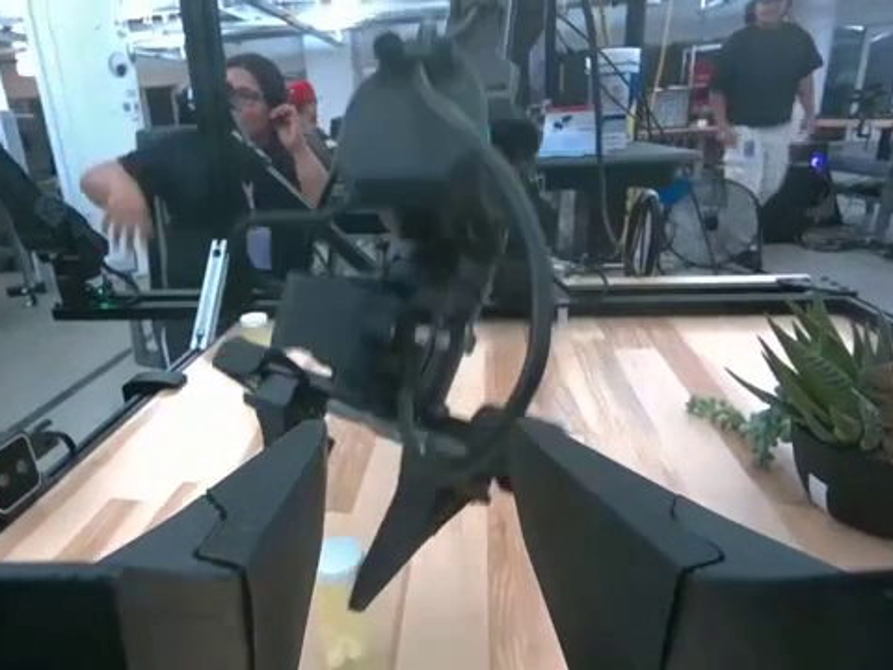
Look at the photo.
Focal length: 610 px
Prompt: How far am I from the potted plant, measured at the fingertips?
Response: Something like 33.8 centimetres.

